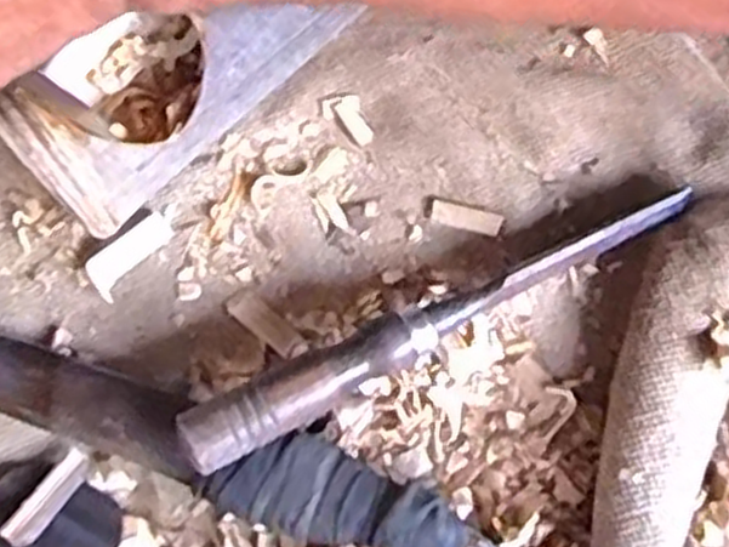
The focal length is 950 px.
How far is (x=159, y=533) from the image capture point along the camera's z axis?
0.404 meters

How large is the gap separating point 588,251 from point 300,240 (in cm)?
12.8

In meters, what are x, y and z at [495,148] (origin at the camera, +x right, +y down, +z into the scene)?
(0.061, -0.059, 0.445)

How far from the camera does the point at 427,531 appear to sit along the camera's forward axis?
37.8cm

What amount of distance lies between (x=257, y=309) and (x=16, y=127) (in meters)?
0.132

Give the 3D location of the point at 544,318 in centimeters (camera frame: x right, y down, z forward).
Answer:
(7.7, 1.8, 42.4)

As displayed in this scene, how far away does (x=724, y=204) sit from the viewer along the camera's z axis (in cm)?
42.9

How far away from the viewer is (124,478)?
411mm

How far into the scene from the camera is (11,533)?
0.386 metres

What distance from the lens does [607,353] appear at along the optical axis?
1.390ft

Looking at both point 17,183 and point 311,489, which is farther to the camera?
point 17,183

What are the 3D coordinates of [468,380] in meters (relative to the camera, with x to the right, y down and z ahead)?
(0.044, 0.045, 0.420)

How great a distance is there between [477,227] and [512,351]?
0.057 meters

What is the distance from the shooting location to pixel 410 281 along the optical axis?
1.411 feet

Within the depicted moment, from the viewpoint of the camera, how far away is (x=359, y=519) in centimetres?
38.3

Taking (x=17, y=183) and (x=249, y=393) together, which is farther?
(x=17, y=183)

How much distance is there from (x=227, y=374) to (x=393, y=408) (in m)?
0.074

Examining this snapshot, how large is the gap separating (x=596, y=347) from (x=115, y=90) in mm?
243

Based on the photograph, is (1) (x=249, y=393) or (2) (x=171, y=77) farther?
(2) (x=171, y=77)

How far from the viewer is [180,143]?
398 millimetres

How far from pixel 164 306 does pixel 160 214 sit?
4.2 cm
